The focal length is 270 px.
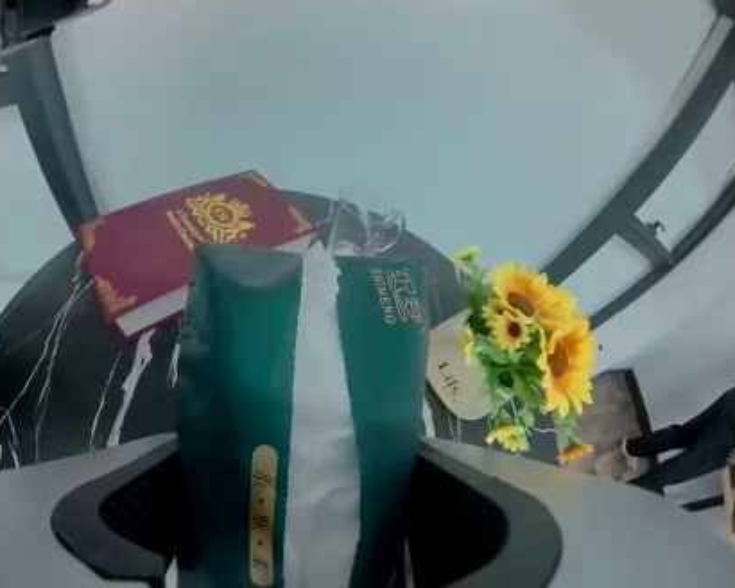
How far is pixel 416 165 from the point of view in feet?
2.246

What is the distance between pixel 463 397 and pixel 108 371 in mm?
393

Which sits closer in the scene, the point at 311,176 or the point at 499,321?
the point at 499,321

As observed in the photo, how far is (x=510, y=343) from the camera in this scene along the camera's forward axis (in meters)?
0.228

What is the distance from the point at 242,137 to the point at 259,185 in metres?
0.273

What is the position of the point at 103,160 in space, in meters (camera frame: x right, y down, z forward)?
(-0.659, -0.366, 0.447)

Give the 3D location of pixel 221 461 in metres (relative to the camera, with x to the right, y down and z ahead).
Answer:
(-0.038, 0.048, 0.060)

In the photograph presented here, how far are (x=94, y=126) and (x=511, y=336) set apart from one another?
2.926 feet

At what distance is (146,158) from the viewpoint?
1.613ft

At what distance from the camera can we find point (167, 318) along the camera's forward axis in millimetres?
250

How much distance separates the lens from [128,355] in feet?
0.686

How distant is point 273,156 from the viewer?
0.590m

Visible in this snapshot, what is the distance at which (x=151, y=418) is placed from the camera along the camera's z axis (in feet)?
0.617

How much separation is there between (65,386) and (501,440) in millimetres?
436

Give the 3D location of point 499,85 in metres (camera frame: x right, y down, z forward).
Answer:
(0.331, -0.475, 0.541)

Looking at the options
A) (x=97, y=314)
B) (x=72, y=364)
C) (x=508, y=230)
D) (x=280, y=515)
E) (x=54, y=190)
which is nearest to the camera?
(x=280, y=515)

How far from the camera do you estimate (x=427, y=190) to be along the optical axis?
2.468ft

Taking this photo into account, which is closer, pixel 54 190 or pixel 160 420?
pixel 160 420

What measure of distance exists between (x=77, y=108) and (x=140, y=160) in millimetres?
213

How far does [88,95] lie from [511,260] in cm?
142.4

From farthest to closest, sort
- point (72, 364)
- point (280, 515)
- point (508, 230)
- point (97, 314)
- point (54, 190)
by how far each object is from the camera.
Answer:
point (508, 230) → point (54, 190) → point (97, 314) → point (72, 364) → point (280, 515)

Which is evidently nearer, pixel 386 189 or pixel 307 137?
pixel 307 137

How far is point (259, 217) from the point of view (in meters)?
0.336
